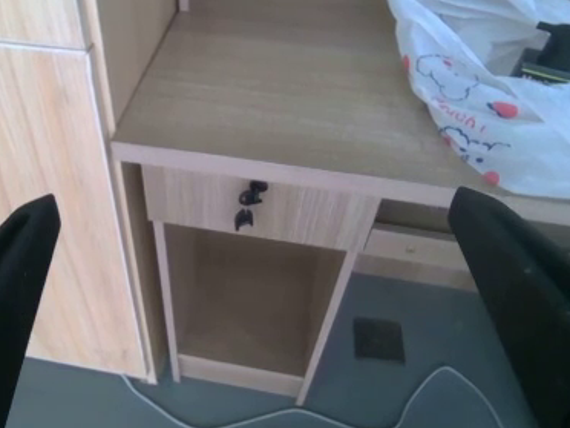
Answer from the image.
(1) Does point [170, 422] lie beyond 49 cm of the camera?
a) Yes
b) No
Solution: a
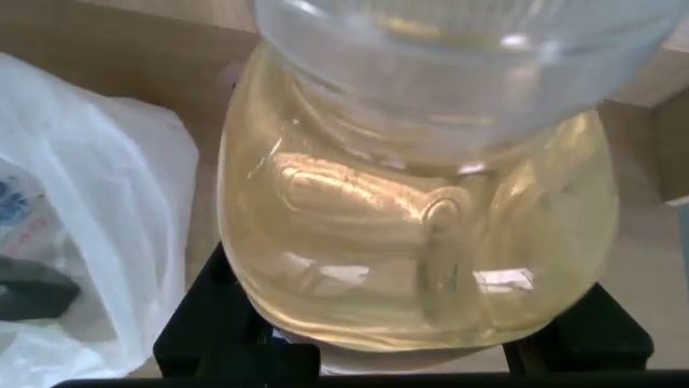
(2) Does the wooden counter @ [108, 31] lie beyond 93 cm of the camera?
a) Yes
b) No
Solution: b
